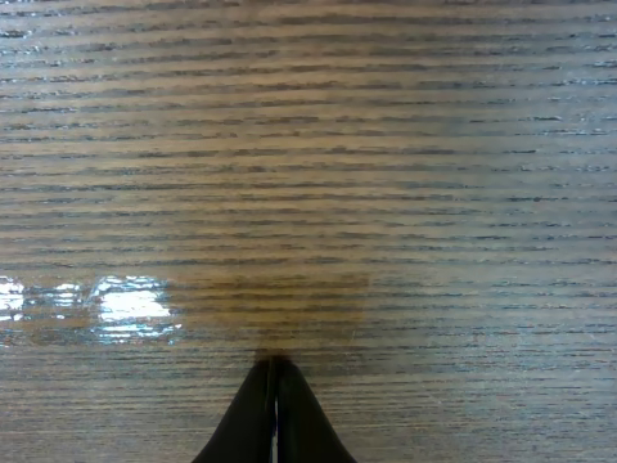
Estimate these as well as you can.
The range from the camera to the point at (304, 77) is 7.0 centimetres.
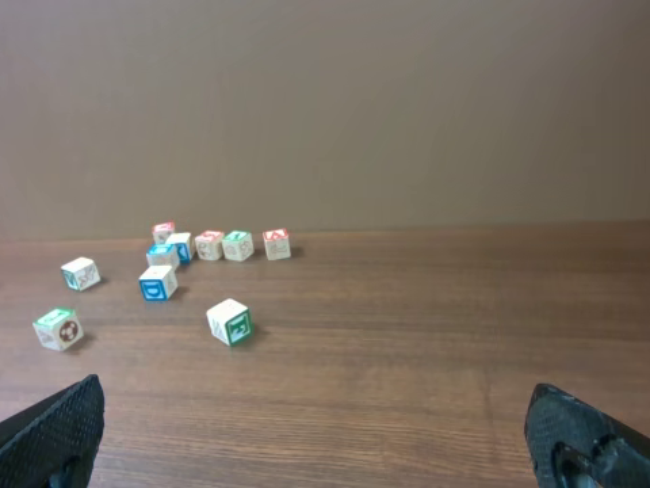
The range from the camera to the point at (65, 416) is 8.0 centimetres.
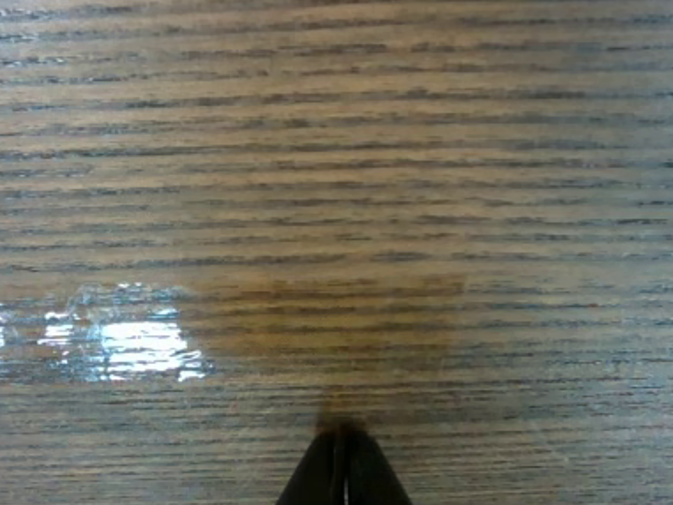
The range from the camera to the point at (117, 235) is 7.9 centimetres.
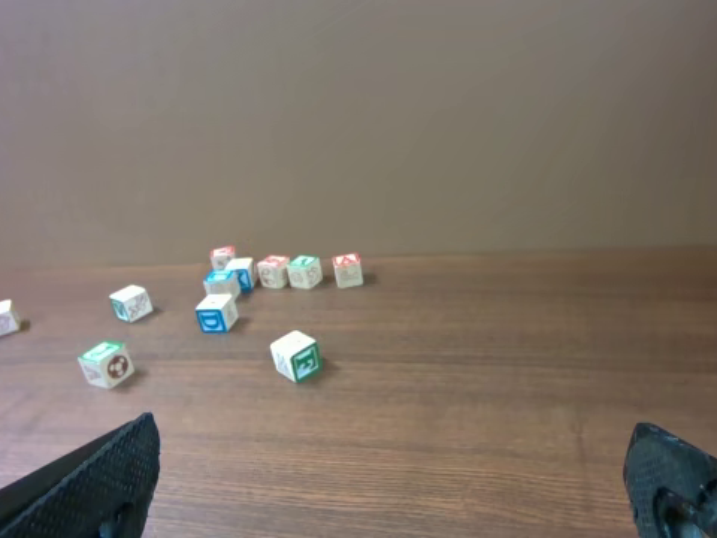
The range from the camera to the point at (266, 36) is 55.4 centimetres.
